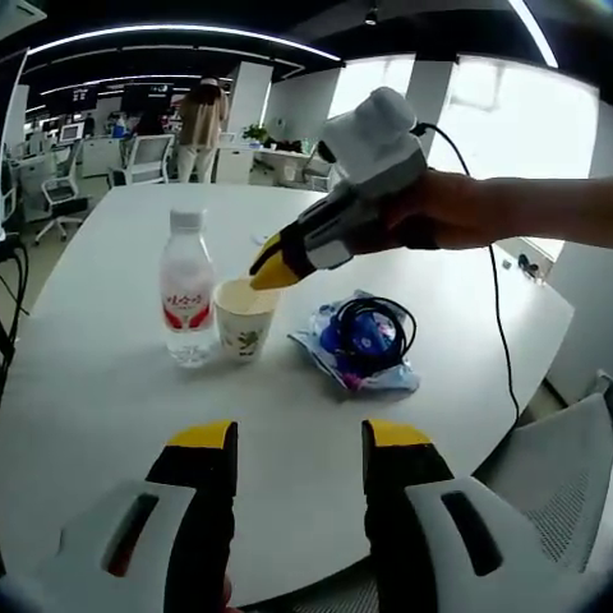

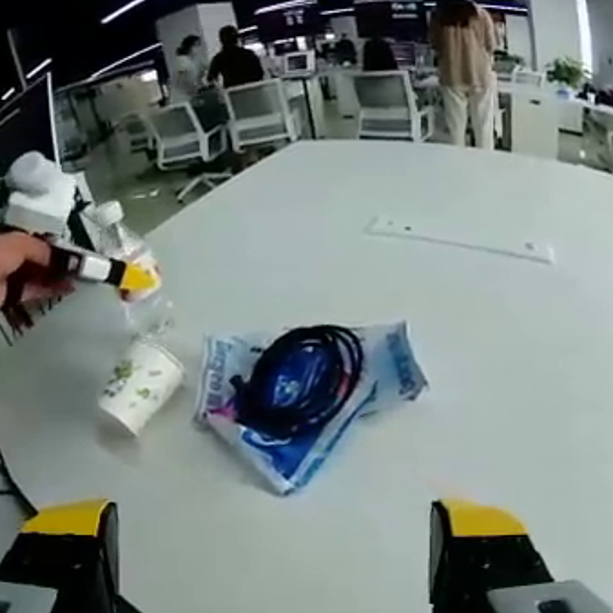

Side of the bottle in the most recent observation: left.
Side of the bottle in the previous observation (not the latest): left.
